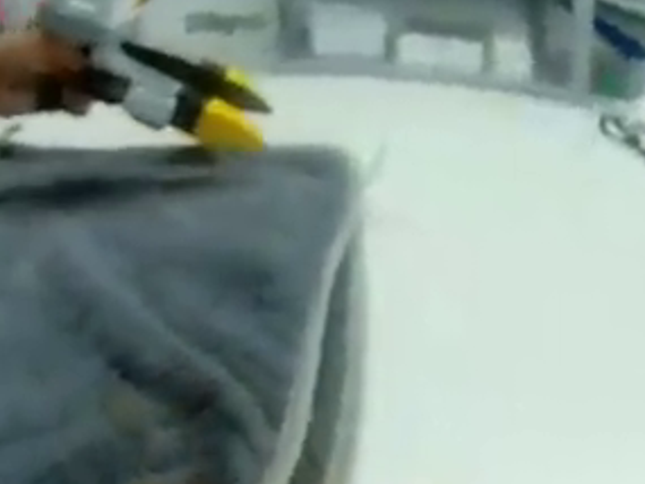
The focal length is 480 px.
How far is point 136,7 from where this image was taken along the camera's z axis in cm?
27.7

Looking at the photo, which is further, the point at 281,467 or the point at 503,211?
the point at 503,211

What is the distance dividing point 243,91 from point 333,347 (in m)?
0.236

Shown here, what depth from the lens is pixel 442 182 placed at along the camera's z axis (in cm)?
40.1

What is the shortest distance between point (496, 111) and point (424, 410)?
77.0cm

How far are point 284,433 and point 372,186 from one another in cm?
26.4

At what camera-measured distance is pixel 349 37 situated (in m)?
2.308

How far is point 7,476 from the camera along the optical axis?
107 millimetres

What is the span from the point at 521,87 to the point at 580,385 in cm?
241.9

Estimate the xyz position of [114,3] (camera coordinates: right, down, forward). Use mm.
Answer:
(-122, -156, 257)

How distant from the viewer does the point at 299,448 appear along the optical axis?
0.437ft

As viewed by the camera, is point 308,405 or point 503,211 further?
point 503,211

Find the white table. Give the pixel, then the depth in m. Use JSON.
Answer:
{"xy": [557, 347], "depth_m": 0.199}

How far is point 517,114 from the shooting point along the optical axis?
0.821 meters

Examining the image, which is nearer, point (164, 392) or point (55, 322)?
point (164, 392)

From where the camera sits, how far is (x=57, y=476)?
0.111m

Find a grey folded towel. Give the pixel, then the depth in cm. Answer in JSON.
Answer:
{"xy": [59, 324], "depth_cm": 17.6}

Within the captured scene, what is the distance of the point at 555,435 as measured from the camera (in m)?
0.151

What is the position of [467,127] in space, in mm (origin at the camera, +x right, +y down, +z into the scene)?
(202, -158, 629)
